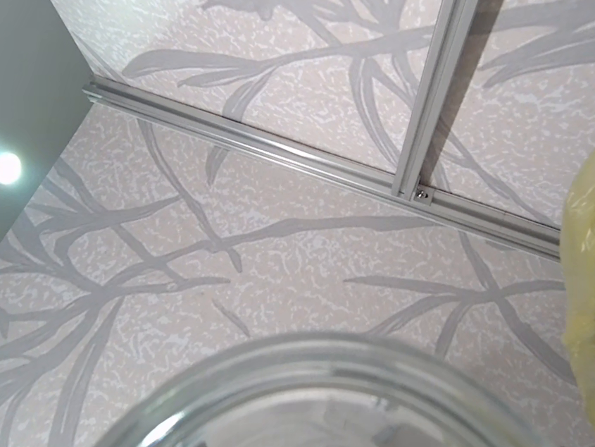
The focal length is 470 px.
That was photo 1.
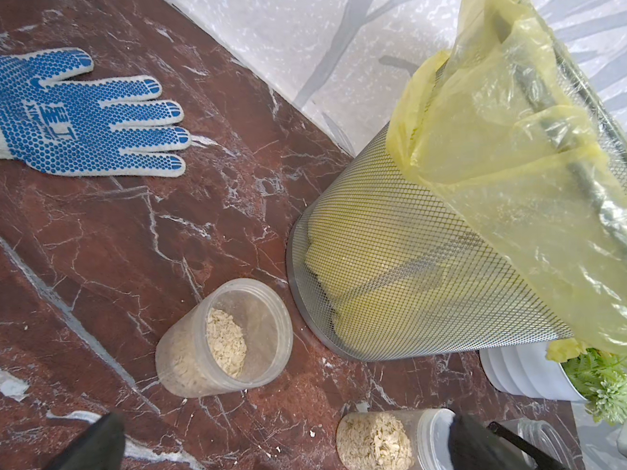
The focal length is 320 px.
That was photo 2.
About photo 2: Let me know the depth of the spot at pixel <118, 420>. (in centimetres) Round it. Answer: 9 cm.
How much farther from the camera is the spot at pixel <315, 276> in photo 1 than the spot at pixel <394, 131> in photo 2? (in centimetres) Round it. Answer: 44 cm.
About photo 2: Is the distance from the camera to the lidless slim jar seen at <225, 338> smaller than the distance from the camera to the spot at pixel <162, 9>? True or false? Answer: True.
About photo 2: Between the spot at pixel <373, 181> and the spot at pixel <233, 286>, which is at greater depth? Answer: The spot at pixel <373, 181>.
